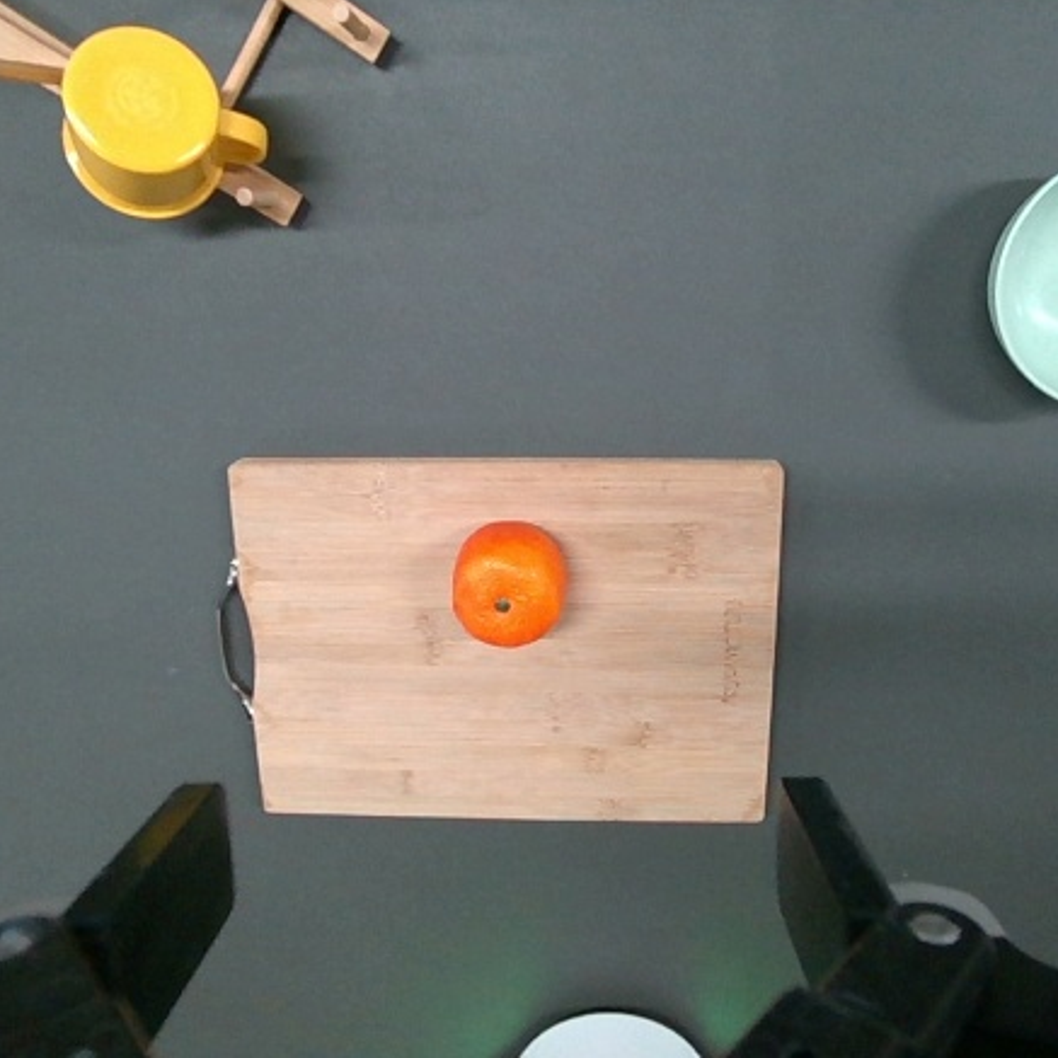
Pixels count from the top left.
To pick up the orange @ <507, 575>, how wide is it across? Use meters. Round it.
About 0.06 meters
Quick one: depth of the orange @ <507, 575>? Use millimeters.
About 516 millimeters
